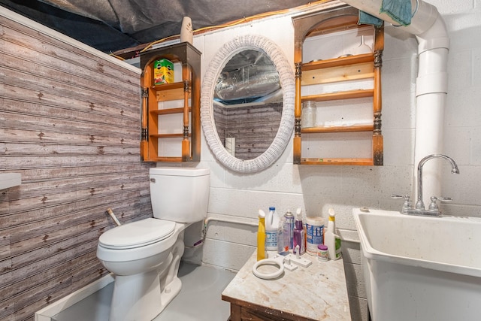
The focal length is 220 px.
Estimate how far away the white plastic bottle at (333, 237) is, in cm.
125.6
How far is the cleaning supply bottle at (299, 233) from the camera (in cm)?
130.8
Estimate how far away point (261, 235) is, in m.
1.25
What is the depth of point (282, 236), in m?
1.34
